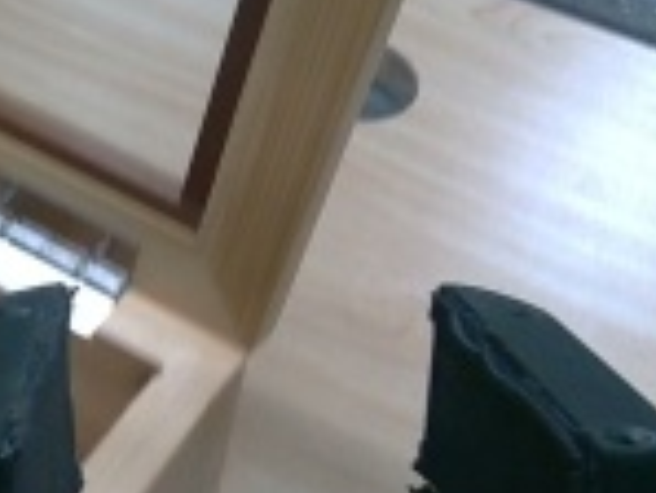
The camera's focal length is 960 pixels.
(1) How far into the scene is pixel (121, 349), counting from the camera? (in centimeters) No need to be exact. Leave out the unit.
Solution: 18
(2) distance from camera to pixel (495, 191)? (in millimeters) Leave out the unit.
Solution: 332
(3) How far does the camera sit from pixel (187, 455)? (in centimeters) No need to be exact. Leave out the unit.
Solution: 17
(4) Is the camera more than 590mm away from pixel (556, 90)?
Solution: No.
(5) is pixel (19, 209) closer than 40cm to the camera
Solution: Yes.
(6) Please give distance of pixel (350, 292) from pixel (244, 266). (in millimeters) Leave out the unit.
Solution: 119
